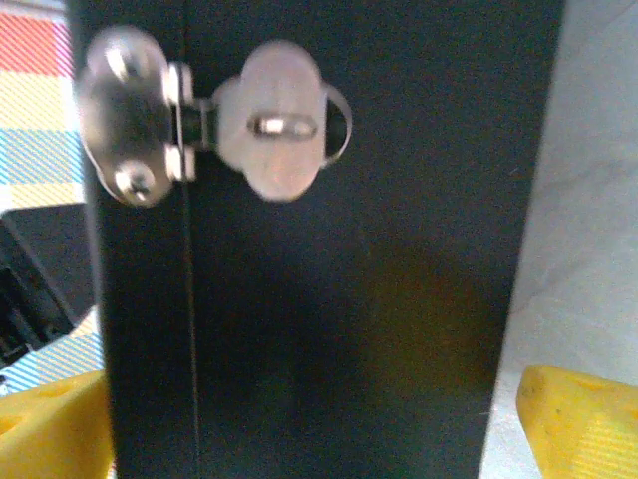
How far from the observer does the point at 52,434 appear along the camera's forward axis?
0.07m

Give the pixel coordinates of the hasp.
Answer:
[279,125]

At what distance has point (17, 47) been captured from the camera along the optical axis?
0.61 m

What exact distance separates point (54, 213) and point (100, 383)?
5.15 inches

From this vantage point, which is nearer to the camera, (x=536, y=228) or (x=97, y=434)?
(x=97, y=434)

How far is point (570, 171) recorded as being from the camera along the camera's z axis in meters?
0.13

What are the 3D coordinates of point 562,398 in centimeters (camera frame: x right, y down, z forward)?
(4.9, 3.1, 7.6)

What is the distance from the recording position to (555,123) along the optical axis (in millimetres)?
129

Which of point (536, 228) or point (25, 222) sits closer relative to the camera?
point (536, 228)

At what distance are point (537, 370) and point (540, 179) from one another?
76mm

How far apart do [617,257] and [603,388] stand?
0.205ft

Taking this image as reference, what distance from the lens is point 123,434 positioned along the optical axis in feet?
0.24

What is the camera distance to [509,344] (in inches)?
5.95

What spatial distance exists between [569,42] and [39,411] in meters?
0.17

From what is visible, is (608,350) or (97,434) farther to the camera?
(608,350)

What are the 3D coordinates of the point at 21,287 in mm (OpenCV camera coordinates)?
(-136, 22, 180)

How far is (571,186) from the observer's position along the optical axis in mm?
128

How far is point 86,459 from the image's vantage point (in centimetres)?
7.9
